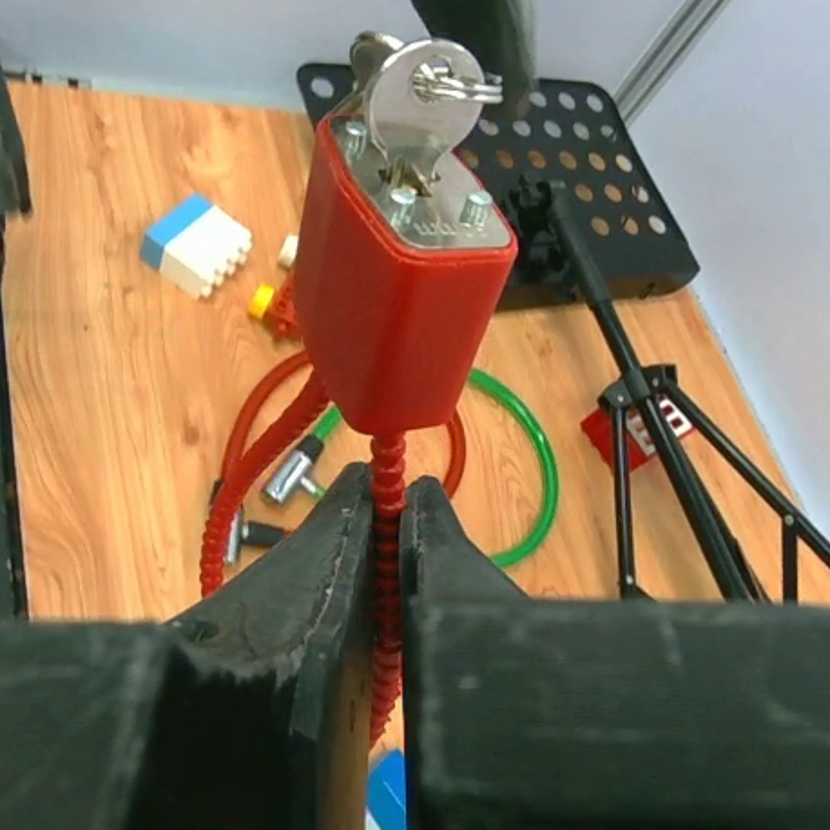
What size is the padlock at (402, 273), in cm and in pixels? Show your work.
Actual size ~ 4.9 cm
Edges: (376, 433), (440, 40)
Apparent size = sqrt((440 - 376)**2 + (433 - 40)**2) = 398 px
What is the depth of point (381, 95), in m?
0.090
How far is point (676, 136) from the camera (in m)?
0.932
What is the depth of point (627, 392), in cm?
65.1
